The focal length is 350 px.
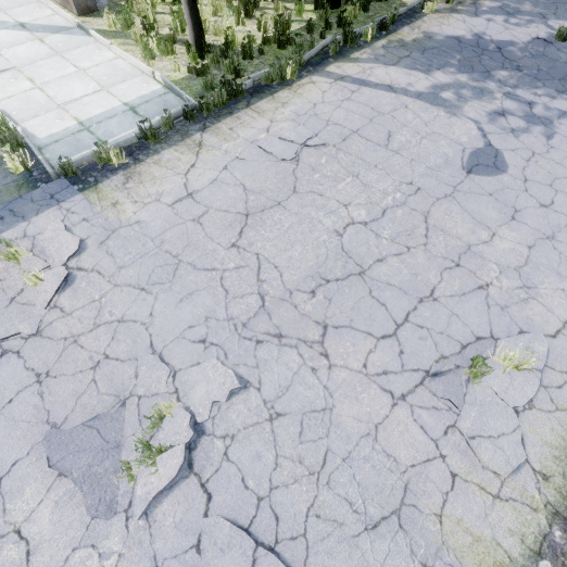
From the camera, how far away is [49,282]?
5.11 metres

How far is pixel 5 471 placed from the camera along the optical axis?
3777 millimetres

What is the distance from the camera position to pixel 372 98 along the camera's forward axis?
8057mm

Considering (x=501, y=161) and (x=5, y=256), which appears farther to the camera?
(x=501, y=161)

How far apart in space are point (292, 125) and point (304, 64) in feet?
8.20

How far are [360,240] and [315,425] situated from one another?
3.03 m

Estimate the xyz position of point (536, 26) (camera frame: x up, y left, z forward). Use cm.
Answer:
(743, -736, 1036)

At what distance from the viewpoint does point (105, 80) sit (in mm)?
8190

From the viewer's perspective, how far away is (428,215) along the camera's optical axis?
604 centimetres

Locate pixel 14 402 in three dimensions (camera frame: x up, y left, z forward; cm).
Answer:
(-144, 321, 420)

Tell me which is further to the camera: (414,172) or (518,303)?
(414,172)

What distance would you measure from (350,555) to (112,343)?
12.3ft

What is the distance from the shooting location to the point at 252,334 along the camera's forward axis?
4736mm

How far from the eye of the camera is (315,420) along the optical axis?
4095mm

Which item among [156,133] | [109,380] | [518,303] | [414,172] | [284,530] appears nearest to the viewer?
[284,530]

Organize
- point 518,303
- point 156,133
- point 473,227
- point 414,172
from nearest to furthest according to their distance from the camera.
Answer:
1. point 518,303
2. point 473,227
3. point 414,172
4. point 156,133

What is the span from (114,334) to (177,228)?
1973mm

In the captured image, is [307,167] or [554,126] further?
[554,126]

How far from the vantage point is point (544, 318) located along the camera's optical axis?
4.92 meters

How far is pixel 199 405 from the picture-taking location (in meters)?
4.17

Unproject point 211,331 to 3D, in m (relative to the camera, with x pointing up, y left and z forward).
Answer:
(-0.67, 0.98, 4.75)

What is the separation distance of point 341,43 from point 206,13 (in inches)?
144

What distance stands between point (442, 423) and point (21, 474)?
4832 millimetres
